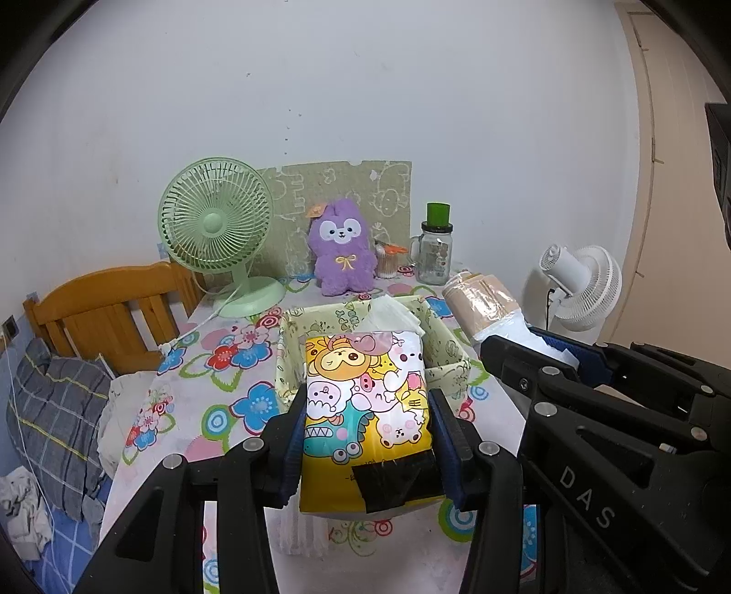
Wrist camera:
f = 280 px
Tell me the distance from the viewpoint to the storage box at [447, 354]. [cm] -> 31.3 centimetres
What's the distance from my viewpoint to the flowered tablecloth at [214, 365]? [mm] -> 416 millimetres
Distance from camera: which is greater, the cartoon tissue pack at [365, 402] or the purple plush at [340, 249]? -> the purple plush
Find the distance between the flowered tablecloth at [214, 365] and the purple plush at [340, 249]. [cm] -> 34.5 centimetres
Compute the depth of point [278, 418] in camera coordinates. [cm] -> 9.1 centimetres
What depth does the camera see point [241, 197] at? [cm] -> 40.4 centimetres
